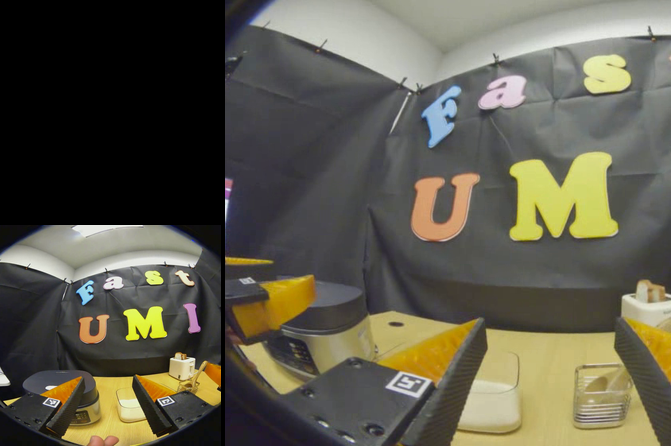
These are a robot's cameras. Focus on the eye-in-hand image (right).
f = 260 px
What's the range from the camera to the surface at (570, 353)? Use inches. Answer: 21.5in
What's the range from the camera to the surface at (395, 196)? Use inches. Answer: 50.5in
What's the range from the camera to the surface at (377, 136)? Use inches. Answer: 54.8in
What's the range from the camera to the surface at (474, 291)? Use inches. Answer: 35.3in
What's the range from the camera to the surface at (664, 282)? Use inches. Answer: 20.7in
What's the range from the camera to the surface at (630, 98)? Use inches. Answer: 26.3in
